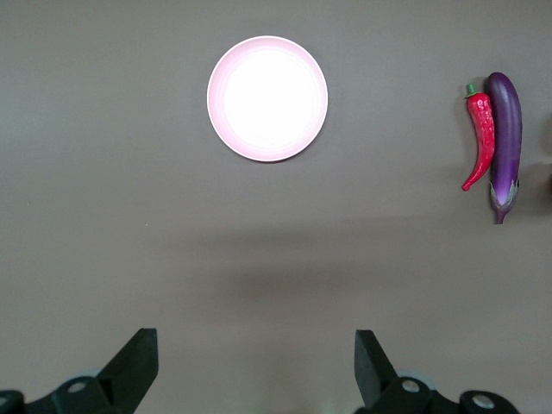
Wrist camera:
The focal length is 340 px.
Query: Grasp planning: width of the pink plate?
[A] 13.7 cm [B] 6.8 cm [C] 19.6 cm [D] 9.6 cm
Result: [C]
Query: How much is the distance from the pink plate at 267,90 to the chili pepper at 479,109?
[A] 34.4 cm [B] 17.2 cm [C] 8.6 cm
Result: [A]
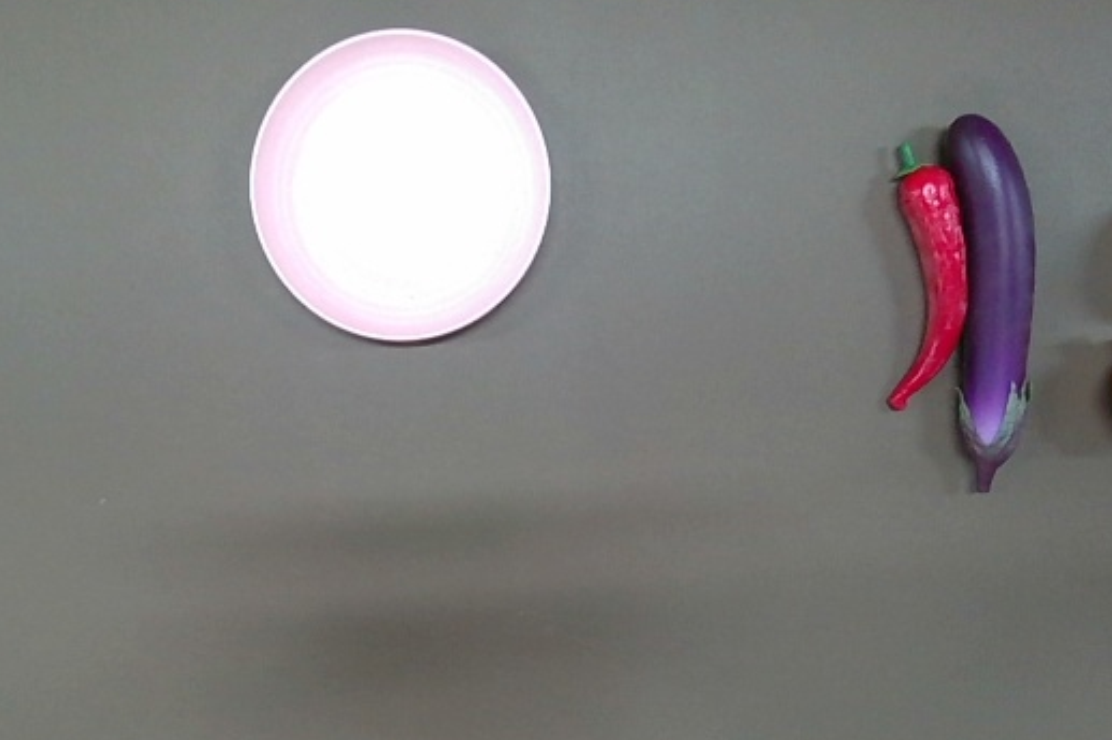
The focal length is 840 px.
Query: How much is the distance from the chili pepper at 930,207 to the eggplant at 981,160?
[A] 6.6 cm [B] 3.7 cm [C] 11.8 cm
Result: [B]
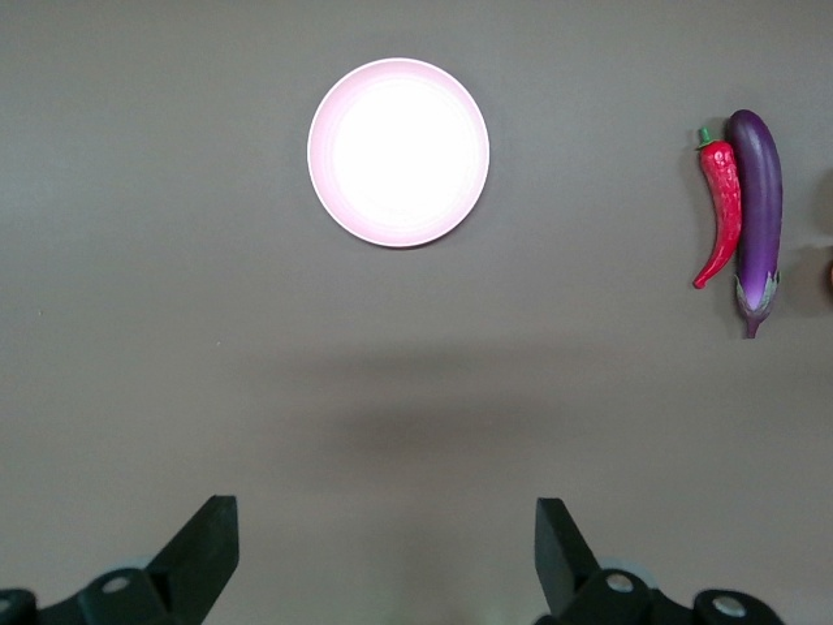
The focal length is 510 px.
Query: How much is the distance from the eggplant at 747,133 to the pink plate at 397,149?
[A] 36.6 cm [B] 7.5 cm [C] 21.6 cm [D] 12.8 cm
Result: [A]
